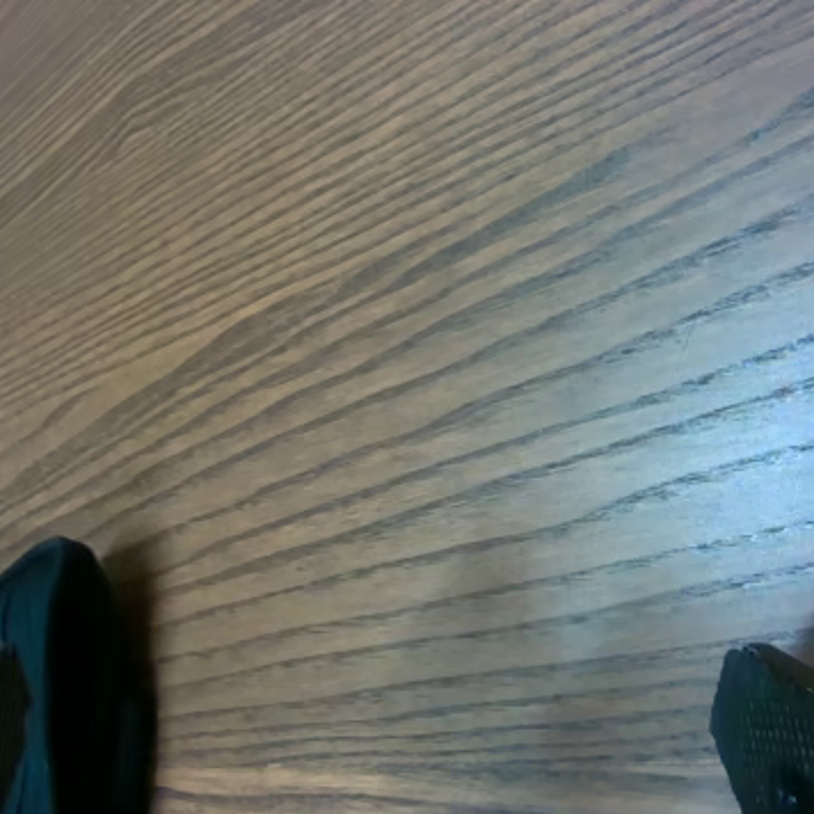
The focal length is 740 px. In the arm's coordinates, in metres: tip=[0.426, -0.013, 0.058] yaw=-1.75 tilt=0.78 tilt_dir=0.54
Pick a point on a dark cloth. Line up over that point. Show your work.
Dark cloth: at (90, 778)
Where the gripper would land: (554, 615)
Gap right in the image ~ -0.127 m
Gap up in the image ~ -0.052 m
Image right, in the arm's axes = (cos(yaw), sin(yaw)) = (cos(-1.75), sin(-1.75)) = (-0.178, -0.984)
Image up, in the arm's axes = (-sin(yaw), cos(yaw)) = (0.984, -0.178)
Move = gap right * image right + gap up * image up = -0.127 * (-0.178, -0.984) + (-0.052) * (0.984, -0.178) = (-0.029, 0.134) m
Target = tip + move = (0.426, -0.013) + (-0.029, 0.134) = (0.397, 0.121) m
Length of the move = sqrt((-0.029)**2 + 0.134**2) = 0.137 m
Already lined up (within 0.02 m)? 0.137 >= 0.02, so no
